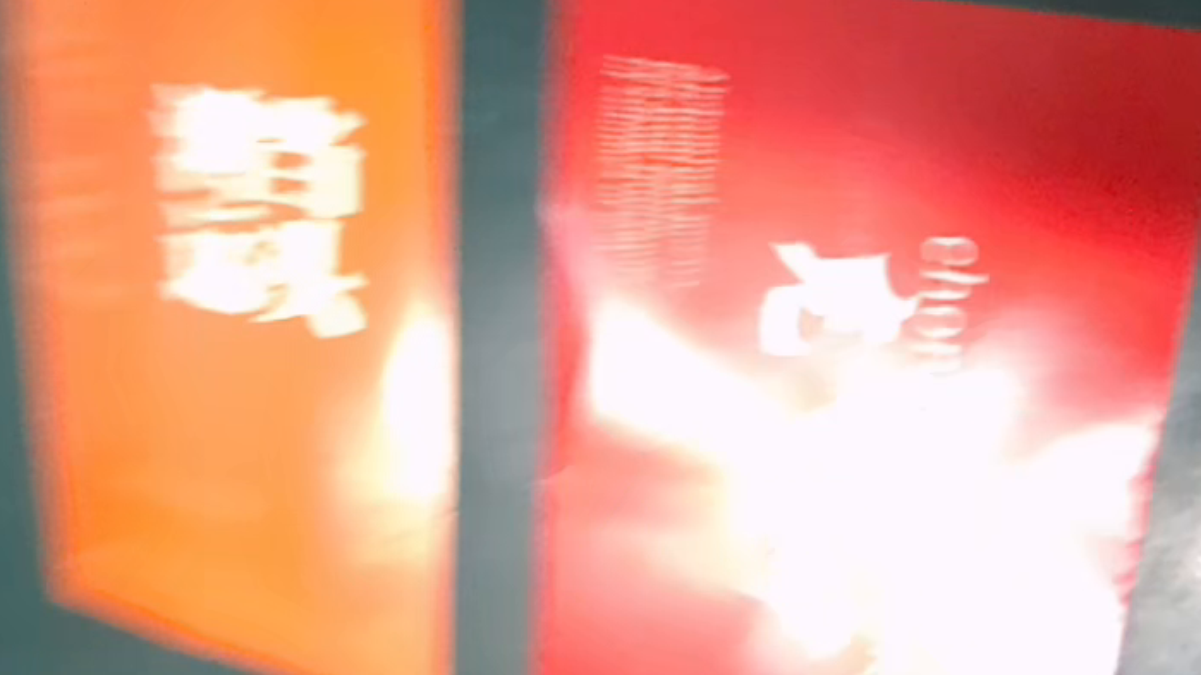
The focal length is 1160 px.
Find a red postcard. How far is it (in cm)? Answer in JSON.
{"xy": [868, 196], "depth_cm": 18.9}
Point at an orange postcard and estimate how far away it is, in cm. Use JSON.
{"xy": [215, 60], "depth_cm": 22.9}
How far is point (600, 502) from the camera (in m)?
0.218
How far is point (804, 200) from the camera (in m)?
0.193
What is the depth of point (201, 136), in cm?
23.4
